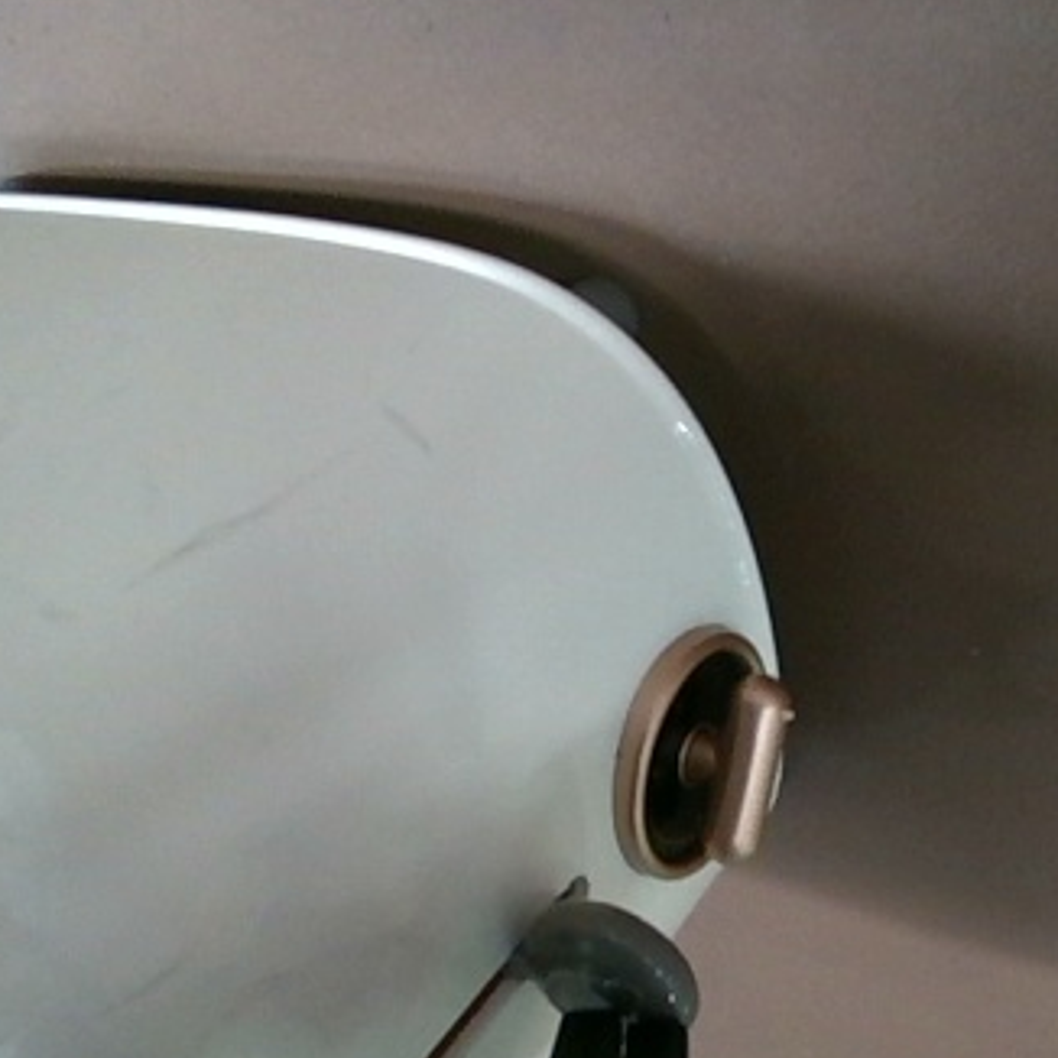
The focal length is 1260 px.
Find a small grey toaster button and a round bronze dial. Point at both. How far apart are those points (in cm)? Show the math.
Small grey toaster button: at (608, 962), depth ~ 15.5 cm
Round bronze dial: at (705, 751), depth ~ 19.0 cm
Difference across the image ~ 2.6 cm
Depth difference = 19.0 - 15.5 = 3.5 cm
Straight-line distance = sqrt(difference across the image**2 + depth difference**2) = sqrt(2.6**2 + 3.5**2) = 4.4 cm
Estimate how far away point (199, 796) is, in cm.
13.1
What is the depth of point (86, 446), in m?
0.16
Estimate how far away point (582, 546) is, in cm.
17.1
